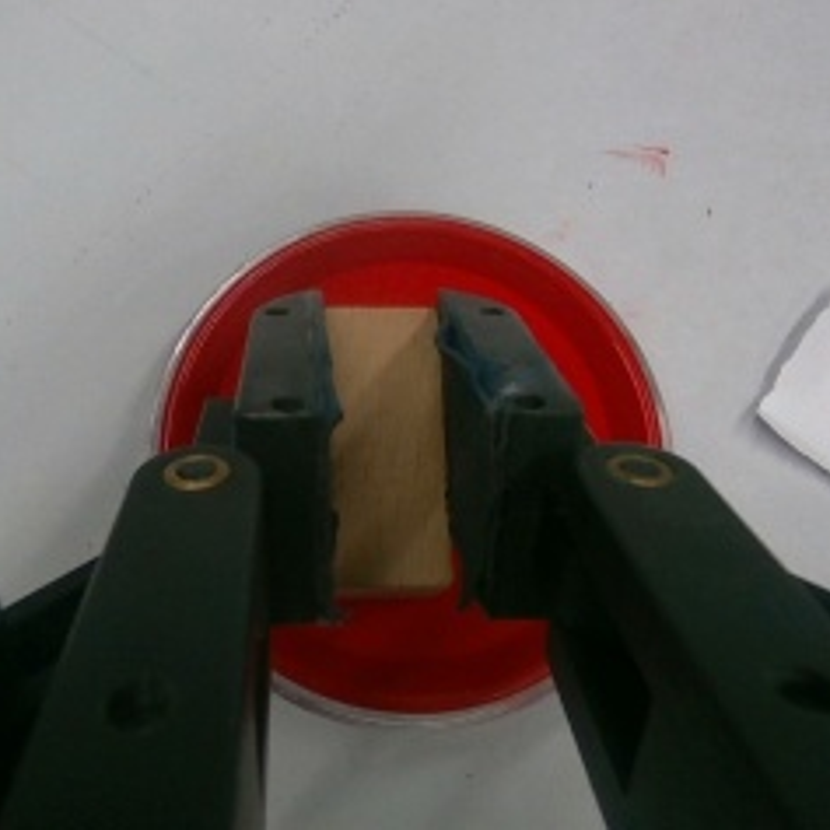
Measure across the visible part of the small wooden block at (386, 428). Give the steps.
Physical size ≈ 3.4 cm
Edges: (380, 310), (395, 593)
Size in the image = √((395 - 380)² + (593 - 310)²) = 283 px
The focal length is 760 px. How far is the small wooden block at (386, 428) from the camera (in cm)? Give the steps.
Depth = focal length × physical size / size in the image = 760 × 3.4 / 283 = 9.1 cm
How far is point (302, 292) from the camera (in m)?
0.119
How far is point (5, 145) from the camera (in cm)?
14.2
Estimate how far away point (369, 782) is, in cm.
11.6
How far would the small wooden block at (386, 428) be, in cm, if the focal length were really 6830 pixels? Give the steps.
Depth = focal length × physical size / size in the image = 6830 × 3.4 / 283 = 82.1 cm
